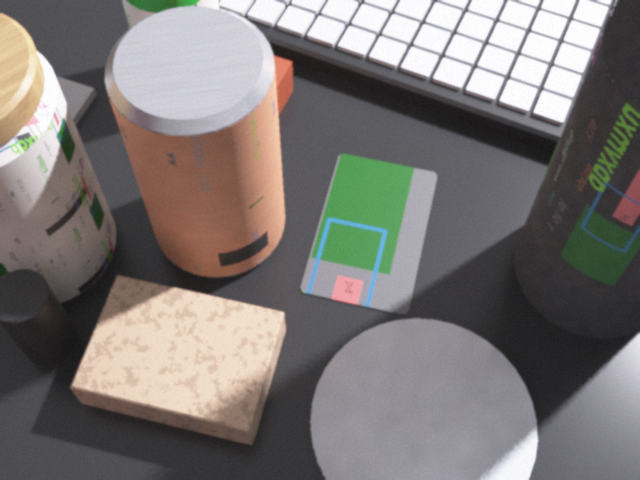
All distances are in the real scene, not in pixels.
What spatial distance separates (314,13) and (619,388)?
0.264 m

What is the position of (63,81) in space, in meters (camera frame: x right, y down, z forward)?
(-0.144, -0.089, 0.467)

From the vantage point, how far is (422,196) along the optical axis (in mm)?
435

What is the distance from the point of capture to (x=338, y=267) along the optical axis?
413mm

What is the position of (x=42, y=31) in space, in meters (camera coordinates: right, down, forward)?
(-0.165, -0.124, 0.494)

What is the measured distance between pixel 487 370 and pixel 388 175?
0.388ft

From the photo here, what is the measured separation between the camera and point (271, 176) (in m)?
0.364

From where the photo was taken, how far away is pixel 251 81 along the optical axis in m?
0.316

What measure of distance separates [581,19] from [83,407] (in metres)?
0.342

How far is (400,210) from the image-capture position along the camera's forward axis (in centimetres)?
43.0

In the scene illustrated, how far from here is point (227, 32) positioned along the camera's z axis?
32.9cm

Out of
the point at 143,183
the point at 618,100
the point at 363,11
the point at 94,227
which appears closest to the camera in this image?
the point at 618,100

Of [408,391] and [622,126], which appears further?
[408,391]

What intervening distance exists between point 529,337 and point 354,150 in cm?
13.6

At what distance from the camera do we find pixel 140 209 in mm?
431

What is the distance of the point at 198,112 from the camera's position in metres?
0.309

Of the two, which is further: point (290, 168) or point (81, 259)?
point (290, 168)
